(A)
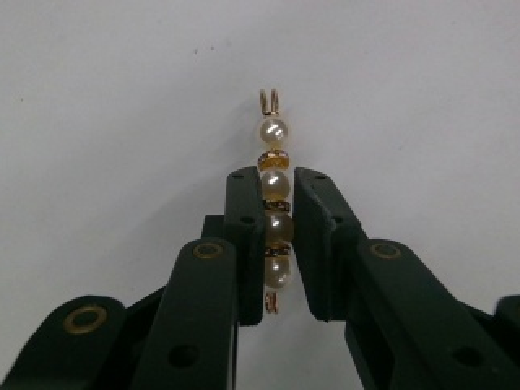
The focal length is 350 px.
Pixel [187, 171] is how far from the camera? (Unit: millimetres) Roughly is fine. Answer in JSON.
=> {"estimate_mm": 137}
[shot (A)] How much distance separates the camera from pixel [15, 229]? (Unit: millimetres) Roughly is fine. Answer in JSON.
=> {"estimate_mm": 134}
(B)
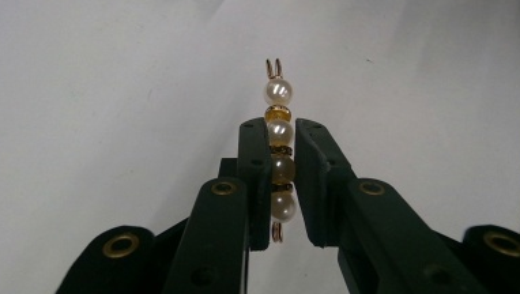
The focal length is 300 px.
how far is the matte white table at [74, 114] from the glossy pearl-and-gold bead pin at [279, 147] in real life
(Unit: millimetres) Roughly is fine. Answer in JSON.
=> {"estimate_mm": 144}
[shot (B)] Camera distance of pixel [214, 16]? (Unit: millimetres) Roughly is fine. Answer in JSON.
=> {"estimate_mm": 209}
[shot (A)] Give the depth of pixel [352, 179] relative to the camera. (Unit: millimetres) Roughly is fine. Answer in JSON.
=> {"estimate_mm": 136}
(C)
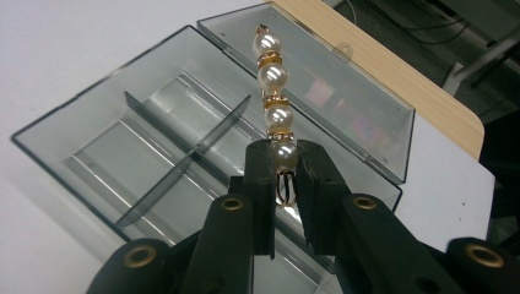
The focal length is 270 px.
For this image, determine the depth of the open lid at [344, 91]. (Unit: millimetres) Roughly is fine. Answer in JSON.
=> {"estimate_mm": 254}
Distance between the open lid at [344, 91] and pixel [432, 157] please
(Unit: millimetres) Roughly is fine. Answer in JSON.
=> {"estimate_mm": 104}
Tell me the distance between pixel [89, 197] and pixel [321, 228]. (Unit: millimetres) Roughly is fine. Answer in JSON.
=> {"estimate_mm": 150}
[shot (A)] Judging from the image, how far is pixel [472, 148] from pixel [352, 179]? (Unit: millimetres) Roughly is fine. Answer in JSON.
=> {"estimate_mm": 48}
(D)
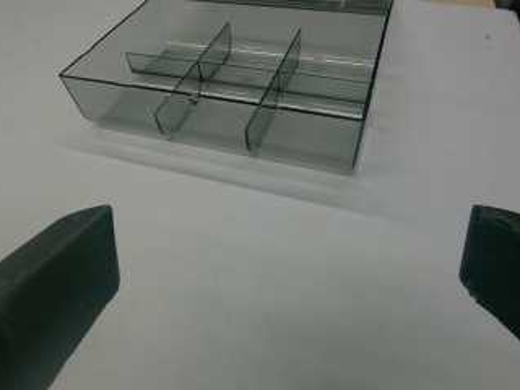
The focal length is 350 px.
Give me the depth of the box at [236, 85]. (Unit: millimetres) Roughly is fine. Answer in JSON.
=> {"estimate_mm": 263}
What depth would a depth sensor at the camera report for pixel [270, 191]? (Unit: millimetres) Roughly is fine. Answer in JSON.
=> {"estimate_mm": 199}
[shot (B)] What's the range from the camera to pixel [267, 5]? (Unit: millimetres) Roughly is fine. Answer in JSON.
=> {"estimate_mm": 215}
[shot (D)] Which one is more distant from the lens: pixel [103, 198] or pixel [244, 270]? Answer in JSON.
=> {"estimate": "pixel [103, 198]"}
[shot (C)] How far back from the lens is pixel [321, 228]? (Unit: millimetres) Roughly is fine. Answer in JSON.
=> {"estimate_mm": 76}
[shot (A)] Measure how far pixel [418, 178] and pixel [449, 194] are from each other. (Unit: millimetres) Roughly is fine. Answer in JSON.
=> {"estimate_mm": 13}
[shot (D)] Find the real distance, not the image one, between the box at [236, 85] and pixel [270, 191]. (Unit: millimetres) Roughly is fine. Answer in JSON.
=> {"estimate_mm": 105}
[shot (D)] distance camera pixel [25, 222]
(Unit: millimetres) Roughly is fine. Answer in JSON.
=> {"estimate_mm": 195}
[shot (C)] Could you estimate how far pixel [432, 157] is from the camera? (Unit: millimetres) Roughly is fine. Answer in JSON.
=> {"estimate_mm": 249}
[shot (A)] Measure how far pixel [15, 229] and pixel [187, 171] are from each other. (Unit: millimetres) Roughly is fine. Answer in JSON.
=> {"estimate_mm": 71}
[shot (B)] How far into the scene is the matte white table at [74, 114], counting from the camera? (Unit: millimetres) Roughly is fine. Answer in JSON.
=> {"estimate_mm": 178}
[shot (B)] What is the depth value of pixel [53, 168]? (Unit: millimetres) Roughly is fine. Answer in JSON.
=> {"estimate_mm": 167}
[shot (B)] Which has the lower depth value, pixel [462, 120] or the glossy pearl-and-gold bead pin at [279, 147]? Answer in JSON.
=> {"estimate": "glossy pearl-and-gold bead pin at [279, 147]"}
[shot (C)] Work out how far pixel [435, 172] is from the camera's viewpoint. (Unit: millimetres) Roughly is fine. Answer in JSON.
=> {"estimate_mm": 243}
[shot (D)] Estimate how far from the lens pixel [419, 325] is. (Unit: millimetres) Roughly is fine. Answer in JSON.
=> {"estimate_mm": 147}
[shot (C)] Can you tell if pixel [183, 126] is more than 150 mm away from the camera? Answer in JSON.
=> {"estimate": true}
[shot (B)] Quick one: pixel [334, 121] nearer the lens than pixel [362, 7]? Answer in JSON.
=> {"estimate": true}
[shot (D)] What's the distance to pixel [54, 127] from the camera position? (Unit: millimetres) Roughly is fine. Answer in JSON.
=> {"estimate_mm": 250}
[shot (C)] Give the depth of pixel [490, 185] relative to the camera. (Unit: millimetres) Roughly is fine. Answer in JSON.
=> {"estimate_mm": 252}
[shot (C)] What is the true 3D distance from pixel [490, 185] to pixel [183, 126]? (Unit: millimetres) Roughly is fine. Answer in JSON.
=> {"estimate_mm": 286}
